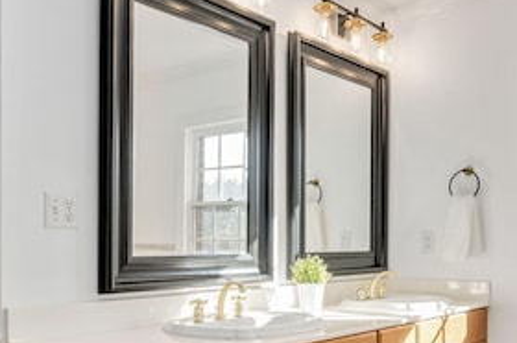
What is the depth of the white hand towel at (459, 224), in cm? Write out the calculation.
Edge pixels: (462, 195), (462, 261)
True size ≈ 34.1 cm
Apparent size = 261 − 195 = 66 px
Focal length ≈ 600 px
Distance = focal length × true size ÷ apparent size = 600 × 34.1 ÷ 66 = 310.0 cm
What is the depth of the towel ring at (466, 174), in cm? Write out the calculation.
Edge pixels: (447, 181), (481, 181)
True size ≈ 18.0 cm
Apparent size = 481 − 447 = 34 px
Distance = focal length × true size ÷ apparent size = 600 × 18.0 ÷ 34 = 317.6 cm
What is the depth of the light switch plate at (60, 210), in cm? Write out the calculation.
Edge pixels: (60, 194), (60, 229)
True size ≈ 11.2 cm
Apparent size = 229 − 194 = 35 px
Distance = focal length × true size ÷ apparent size = 600 × 11.2 ÷ 35 = 192.0 cm
